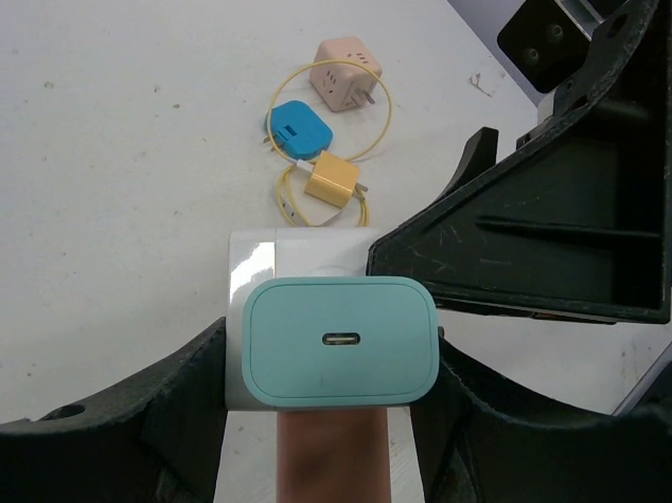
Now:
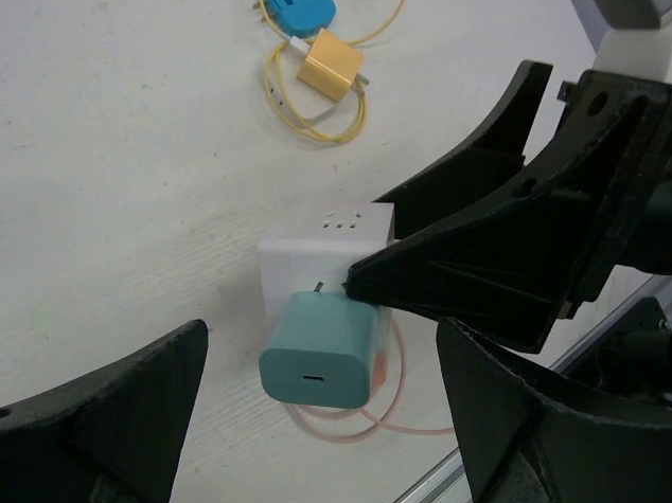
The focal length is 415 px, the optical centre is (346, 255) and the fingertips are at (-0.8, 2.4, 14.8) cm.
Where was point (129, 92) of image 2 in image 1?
[163, 218]
